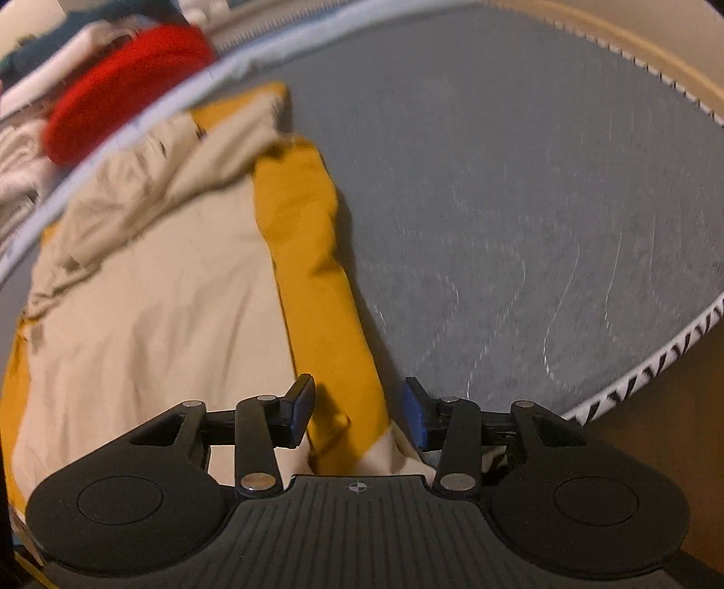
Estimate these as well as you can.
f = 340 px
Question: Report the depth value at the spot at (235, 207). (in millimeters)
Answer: 319 mm

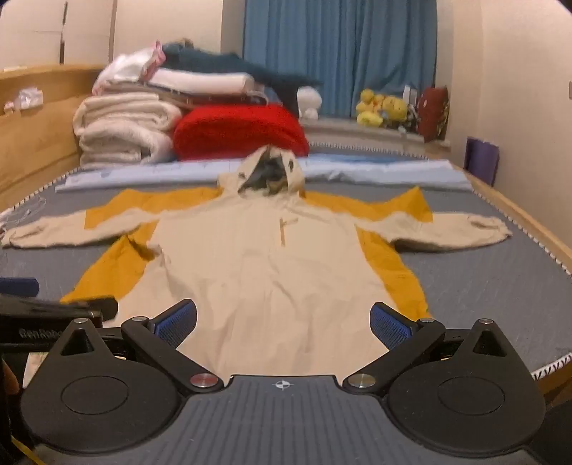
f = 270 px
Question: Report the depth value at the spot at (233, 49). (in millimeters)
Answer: 1517 mm

